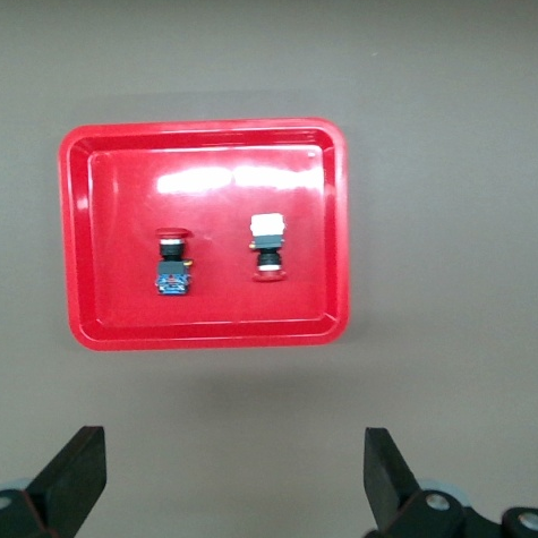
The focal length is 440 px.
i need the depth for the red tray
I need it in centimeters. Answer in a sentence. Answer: The red tray is at a depth of 53.4 centimetres.
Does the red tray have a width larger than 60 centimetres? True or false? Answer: False
